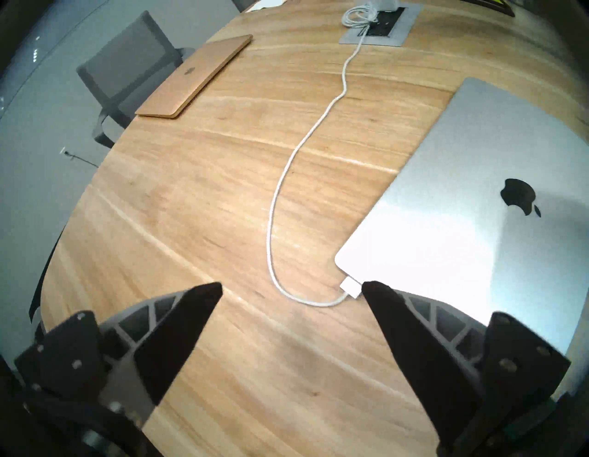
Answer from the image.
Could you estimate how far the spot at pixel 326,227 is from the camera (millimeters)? approx. 236 millimetres
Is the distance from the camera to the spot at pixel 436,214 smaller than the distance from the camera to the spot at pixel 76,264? yes
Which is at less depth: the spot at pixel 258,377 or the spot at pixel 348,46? the spot at pixel 258,377
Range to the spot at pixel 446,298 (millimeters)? approx. 165 millimetres
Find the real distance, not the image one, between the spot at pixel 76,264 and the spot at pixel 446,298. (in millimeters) approx. 570 millimetres
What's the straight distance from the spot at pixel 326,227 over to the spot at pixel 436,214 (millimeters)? approx. 104 millimetres
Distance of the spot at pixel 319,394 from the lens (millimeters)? approx. 175 millimetres
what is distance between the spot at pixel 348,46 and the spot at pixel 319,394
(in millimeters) approx. 523 millimetres
